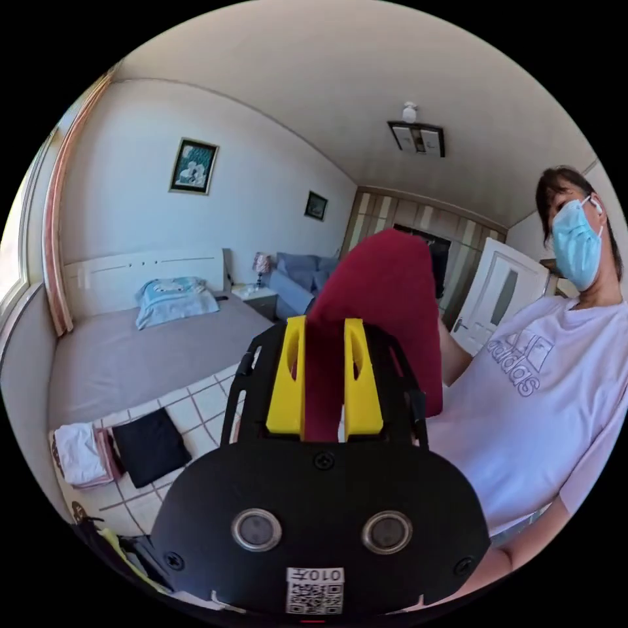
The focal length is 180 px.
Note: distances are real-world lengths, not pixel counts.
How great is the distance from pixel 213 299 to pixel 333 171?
3.439 m

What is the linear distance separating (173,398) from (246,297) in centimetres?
173.9

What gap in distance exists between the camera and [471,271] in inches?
118.24

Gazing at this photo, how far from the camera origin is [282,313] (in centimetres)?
273.6

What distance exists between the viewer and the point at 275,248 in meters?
2.843

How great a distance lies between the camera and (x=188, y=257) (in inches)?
68.98

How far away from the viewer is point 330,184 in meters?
3.152

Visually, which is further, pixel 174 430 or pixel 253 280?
pixel 253 280

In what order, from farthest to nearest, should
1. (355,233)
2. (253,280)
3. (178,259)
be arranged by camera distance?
(355,233) > (253,280) > (178,259)

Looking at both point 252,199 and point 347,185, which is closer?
point 252,199

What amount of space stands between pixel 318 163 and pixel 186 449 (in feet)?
13.495

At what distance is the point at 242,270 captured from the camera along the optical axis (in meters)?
2.495

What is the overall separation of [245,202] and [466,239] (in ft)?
14.145

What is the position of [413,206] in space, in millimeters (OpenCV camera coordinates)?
(2273, -2635, 3402)

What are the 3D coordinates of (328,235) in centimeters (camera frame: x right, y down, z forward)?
(29.0, -189.9, 383.6)

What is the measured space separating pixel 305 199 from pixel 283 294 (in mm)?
1824

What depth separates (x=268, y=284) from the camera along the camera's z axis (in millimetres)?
2780

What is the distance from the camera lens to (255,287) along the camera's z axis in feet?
8.723

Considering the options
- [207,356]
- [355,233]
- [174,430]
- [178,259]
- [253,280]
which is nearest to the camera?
[174,430]

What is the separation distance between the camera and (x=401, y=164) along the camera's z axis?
2313 mm

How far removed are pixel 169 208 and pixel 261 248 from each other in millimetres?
1459

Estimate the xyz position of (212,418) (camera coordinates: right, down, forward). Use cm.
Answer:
(-52.1, 49.4, 75.4)
